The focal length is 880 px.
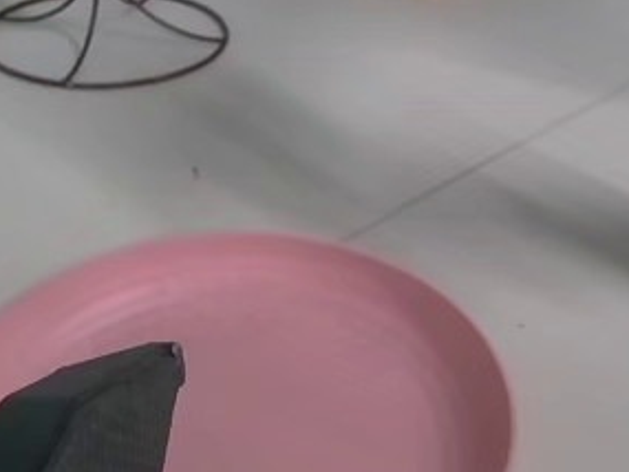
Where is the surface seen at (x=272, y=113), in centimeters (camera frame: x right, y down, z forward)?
(-2.3, -7.0, 51.6)

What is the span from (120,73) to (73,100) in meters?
0.040

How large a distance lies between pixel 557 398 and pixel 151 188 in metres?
0.229

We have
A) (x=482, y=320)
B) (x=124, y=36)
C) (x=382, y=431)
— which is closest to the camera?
(x=382, y=431)

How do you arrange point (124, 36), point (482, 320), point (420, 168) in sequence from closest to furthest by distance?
1. point (482, 320)
2. point (420, 168)
3. point (124, 36)

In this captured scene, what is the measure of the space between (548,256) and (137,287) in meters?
0.187

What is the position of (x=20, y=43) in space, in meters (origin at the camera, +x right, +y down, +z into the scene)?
(-0.183, -0.121, 0.581)

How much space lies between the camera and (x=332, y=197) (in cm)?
44.5

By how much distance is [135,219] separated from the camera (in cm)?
42.6

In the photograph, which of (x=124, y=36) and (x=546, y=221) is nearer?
(x=546, y=221)

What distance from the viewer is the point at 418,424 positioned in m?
0.311

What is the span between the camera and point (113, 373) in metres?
0.089

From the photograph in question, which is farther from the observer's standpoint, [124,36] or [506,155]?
[124,36]

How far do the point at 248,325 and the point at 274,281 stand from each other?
0.99 inches

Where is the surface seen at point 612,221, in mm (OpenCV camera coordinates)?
(151, -7, 432)

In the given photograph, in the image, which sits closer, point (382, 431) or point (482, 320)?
point (382, 431)

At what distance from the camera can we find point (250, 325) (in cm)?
35.4

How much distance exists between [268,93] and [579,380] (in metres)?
0.279

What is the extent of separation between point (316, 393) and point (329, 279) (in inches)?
2.30

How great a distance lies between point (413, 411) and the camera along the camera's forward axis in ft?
1.036

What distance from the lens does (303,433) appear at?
30.9 centimetres

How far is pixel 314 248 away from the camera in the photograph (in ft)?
1.212

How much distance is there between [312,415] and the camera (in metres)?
0.316
